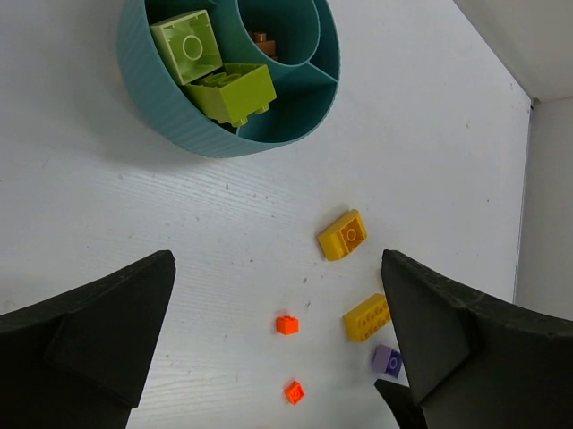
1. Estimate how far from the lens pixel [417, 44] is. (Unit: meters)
0.507 m.
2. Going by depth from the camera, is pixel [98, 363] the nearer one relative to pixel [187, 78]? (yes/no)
Yes.
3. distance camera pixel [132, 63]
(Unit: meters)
0.216 m.
